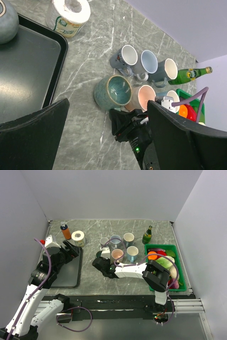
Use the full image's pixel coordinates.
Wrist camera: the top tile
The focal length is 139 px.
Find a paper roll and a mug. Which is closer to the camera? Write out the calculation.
Paper roll: at (69, 15), depth ≈ 34.7 cm
Mug: at (113, 91), depth ≈ 46.7 cm
Comparison: 34.7 < 46.7
Answer: paper roll
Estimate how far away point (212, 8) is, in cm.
58.2
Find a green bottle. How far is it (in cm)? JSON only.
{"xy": [191, 73], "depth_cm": 60.0}
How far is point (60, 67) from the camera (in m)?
0.385
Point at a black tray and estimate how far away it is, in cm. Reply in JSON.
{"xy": [25, 67], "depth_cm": 35.5}
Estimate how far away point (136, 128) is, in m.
0.303
